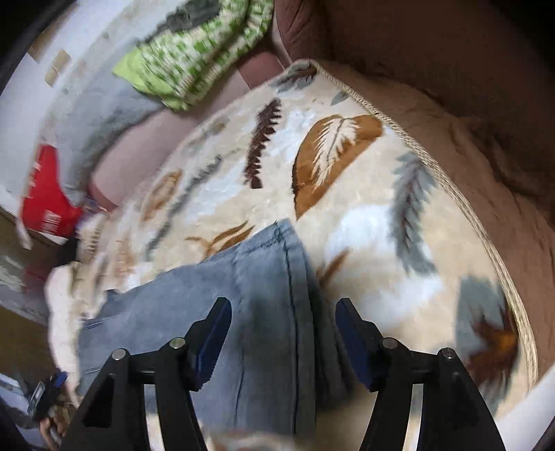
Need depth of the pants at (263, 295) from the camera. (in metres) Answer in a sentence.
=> Seen from the camera, the pants at (263, 295) lies at a depth of 0.173 metres.
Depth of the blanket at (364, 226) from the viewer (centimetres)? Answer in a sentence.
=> The range from the camera to the blanket at (364, 226) is 17.7 centimetres.
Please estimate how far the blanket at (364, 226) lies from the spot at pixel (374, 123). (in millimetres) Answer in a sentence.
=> The spot at pixel (374, 123) lies at a distance from the blanket at (364, 226) of about 149 millimetres.
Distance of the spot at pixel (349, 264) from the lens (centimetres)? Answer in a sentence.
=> The spot at pixel (349, 264) appears at a camera distance of 17.1 centimetres.
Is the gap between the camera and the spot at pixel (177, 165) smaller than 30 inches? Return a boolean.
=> True
